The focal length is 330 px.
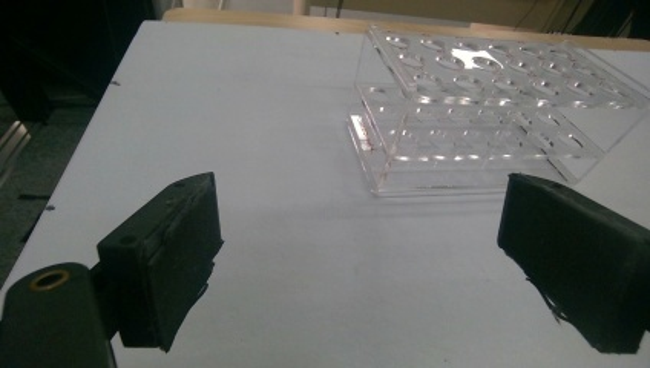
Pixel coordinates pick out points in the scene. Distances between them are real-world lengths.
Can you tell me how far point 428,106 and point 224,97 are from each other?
164mm

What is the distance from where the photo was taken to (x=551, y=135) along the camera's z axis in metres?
0.211

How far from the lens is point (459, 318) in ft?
0.518

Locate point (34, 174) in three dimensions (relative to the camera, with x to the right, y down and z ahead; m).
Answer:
(-0.928, -0.032, 1.056)

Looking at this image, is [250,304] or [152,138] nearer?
[250,304]

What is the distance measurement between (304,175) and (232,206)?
0.163 feet

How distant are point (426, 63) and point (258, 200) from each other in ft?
0.402

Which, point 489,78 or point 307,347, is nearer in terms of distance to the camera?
point 307,347

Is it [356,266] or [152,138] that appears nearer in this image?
[356,266]

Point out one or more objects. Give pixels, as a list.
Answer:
- clear rack (491,115)

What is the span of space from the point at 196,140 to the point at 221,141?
0.016 m

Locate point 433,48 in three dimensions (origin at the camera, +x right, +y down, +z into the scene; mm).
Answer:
(66, -83, 202)

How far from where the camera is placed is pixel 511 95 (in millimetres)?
175

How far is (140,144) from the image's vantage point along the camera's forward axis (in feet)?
0.694

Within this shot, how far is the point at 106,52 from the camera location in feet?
3.686

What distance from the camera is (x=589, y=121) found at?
312mm

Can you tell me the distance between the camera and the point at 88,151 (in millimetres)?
202

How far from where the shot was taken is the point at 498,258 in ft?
0.609
